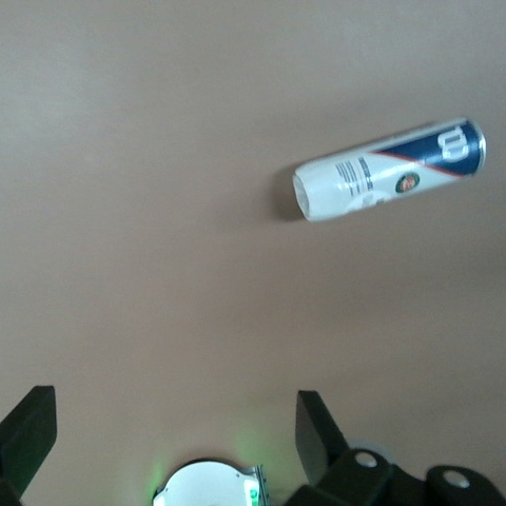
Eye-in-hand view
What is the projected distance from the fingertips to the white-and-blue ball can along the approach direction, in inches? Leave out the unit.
12.8

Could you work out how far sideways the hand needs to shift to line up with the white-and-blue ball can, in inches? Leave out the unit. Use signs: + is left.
-9.0

